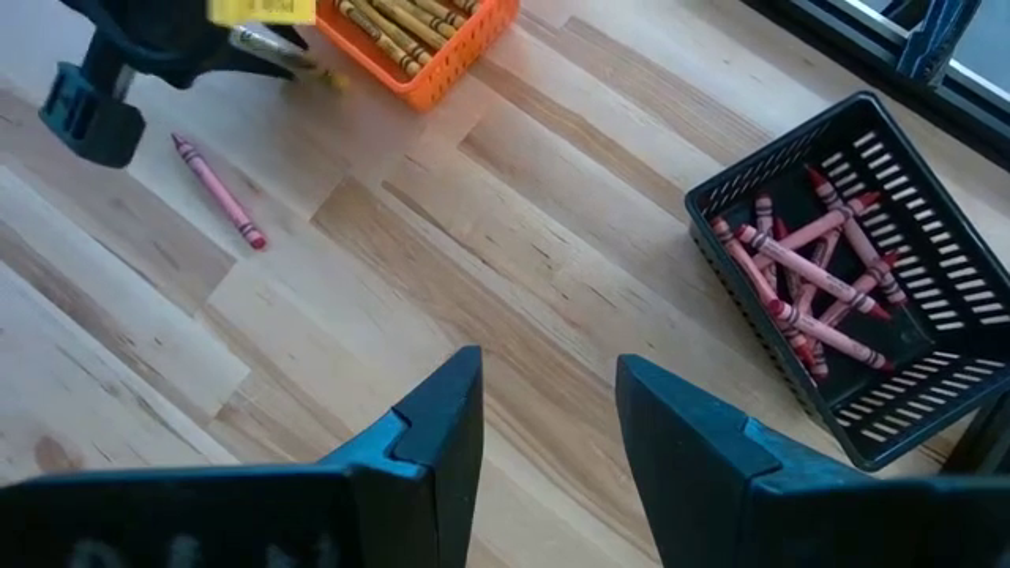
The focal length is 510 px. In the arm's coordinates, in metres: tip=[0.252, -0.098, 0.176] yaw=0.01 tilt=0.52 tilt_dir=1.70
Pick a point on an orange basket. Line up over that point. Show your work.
Orange basket: at (422, 89)
Going straight down, the gripper lands at: (554, 368)
Gap right in the picture ≈ -0.069 m
Gap up in the picture ≈ 0.144 m
Picture right, in the arm's axes = (cos(yaw), sin(yaw)) = (cos(0.01), sin(0.01)) = (1.000, 0.010)
Picture up, in the arm's axes = (-sin(yaw), cos(yaw)) = (-0.010, 1.000)
Move = gap right × picture right + gap up × picture up = -0.069 × (1.000, 0.010) + 0.144 × (-0.010, 1.000) = (-0.070, 0.143) m
Target = tip + move = (0.252, -0.098) + (-0.070, 0.143) = (0.182, 0.045) m
Distance to move = √((-0.070)² + 0.143²) = 0.159 m
Already lined up (within 0.02 m)? 0.159 ≥ 0.02, so no
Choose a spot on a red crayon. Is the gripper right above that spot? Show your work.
Red crayon: at (194, 160)
Going straight down, the gripper lands at: (554, 368)
Gap right in the picture ≈ -0.219 m
Gap up in the picture ≈ 0.124 m
Picture right, in the arm's axes = (cos(yaw), sin(yaw)) = (cos(0.01), sin(0.01)) = (1.000, 0.010)
Picture up, in the arm's axes = (-sin(yaw), cos(yaw)) = (-0.010, 1.000)
Move = gap right × picture right + gap up × picture up = -0.219 × (1.000, 0.010) + 0.124 × (-0.010, 1.000) = (-0.220, 0.122) m
Target = tip + move = (0.252, -0.098) + (-0.220, 0.122) = (0.032, 0.024) m
Distance to move = √((-0.220)² + 0.122²) = 0.252 m
Lined up (within 0.02 m)? 0.252 ≥ 0.02, so no
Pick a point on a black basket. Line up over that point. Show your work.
Black basket: at (881, 409)
Going straight down, the gripper lands at: (554, 368)
Gap right in the picture ≈ 0.170 m
Gap up in the picture ≈ -0.021 m
Picture right, in the arm's axes = (cos(yaw), sin(yaw)) = (cos(0.01), sin(0.01)) = (1.000, 0.010)
Picture up, in the arm's axes = (-sin(yaw), cos(yaw)) = (-0.010, 1.000)
Move = gap right × picture right + gap up × picture up = 0.170 × (1.000, 0.010) + (-0.021) × (-0.010, 1.000) = (0.170, -0.019) m
Target = tip + move = (0.252, -0.098) + (0.170, -0.019) = (0.422, -0.117) m
Distance to move = √(0.170² + (-0.019)²) = 0.171 m
Already lined up (within 0.02 m)? 0.171 ≥ 0.02, so no
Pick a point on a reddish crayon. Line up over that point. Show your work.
Reddish crayon: at (748, 235)
Going straight down, the gripper lands at: (554, 368)
Gap right in the picture ≈ 0.105 m
Gap up in the picture ≈ 0.071 m
Picture right, in the arm's axes = (cos(yaw), sin(yaw)) = (cos(0.01), sin(0.01)) = (1.000, 0.010)
Picture up, in the arm's axes = (-sin(yaw), cos(yaw)) = (-0.010, 1.000)
Move = gap right × picture right + gap up × picture up = 0.105 × (1.000, 0.010) + 0.071 × (-0.010, 1.000) = (0.104, 0.072) m
Target = tip + move = (0.252, -0.098) + (0.104, 0.072) = (0.356, -0.026) m
Distance to move = √(0.104² + 0.072²) = 0.126 m
Already lined up (within 0.02 m)? 0.126 ≥ 0.02, so no
